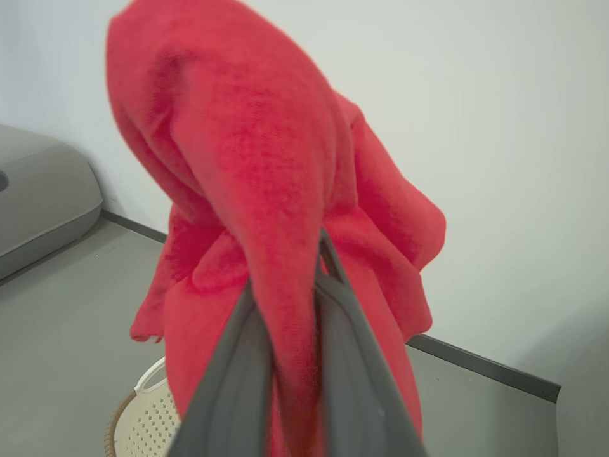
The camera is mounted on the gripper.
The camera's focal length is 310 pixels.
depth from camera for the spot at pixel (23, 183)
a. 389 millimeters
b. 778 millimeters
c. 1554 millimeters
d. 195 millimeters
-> b
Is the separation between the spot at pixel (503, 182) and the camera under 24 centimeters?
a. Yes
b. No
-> b
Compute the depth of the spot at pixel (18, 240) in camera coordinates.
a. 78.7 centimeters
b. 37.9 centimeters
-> a
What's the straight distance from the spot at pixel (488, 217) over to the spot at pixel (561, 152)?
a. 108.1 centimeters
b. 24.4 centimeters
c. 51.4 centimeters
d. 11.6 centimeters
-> d
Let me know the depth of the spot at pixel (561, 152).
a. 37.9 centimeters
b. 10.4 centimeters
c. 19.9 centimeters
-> a
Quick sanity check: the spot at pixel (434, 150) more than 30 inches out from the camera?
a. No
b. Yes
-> a
